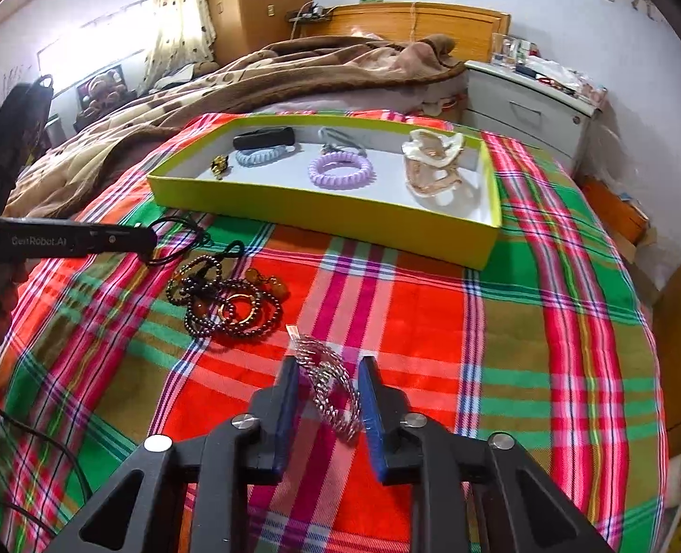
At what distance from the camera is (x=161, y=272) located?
0.171 meters

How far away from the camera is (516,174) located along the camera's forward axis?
0.819 feet

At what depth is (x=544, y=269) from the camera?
0.532 ft

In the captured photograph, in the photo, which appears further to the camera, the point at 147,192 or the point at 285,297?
the point at 147,192

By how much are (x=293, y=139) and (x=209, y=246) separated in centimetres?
15.4

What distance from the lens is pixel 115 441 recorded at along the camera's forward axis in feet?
0.308

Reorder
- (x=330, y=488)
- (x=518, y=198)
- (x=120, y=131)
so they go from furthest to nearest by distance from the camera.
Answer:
(x=120, y=131)
(x=518, y=198)
(x=330, y=488)

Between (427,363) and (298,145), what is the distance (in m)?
0.258

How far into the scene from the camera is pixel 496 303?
0.147m

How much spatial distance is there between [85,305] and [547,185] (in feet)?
1.423

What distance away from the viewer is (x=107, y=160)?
384 millimetres

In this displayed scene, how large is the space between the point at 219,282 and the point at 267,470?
0.392ft

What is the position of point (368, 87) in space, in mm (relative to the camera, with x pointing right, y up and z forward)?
(69, 438, 569)

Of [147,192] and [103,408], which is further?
[147,192]

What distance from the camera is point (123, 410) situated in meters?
0.106

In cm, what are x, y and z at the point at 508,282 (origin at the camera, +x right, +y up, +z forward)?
(10.2, -0.2, 15.6)

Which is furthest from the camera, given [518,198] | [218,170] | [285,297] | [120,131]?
[120,131]

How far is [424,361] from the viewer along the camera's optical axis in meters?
0.128

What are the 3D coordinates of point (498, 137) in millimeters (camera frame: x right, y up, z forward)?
(218, 193, 324)

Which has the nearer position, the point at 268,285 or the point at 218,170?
the point at 268,285

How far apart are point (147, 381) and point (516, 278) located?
21.8 cm

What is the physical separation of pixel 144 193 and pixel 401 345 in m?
0.294

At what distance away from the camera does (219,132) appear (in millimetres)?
281
